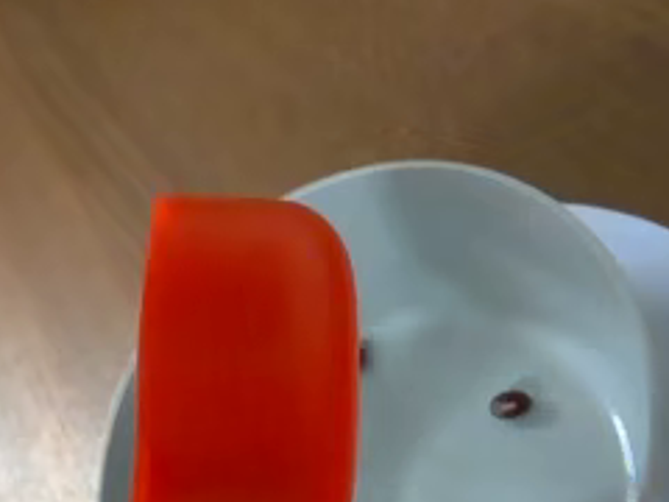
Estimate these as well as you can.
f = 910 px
Input: How far into the scene is pixel x=413, y=294, counting from the camera? Answer in a sentence.
Output: The image puts pixel x=413, y=294 at a depth of 8.8 in.
Input: Compare pixel x=282, y=227 with pixel x=121, y=269: which one is closer to the camera? Answer in a sentence.
Output: Between pixel x=282, y=227 and pixel x=121, y=269, the lens is nearest to pixel x=282, y=227.
Input: Is pixel x=380, y=322 nearer the camera than pixel x=76, y=249, or is it the reverse? Answer in a sentence.
Output: Of pixel x=380, y=322 and pixel x=76, y=249, the lower depth value goes to pixel x=380, y=322.
Input: the depth at pixel x=96, y=82? Answer in a sentence.
Output: In camera coordinates, pixel x=96, y=82 has a depth of 17.9 in.
Input: How far is pixel x=324, y=405 from me, looking through this camera? Answer in a sentence.
Output: Pixel x=324, y=405 sits 3.7 in from the camera.
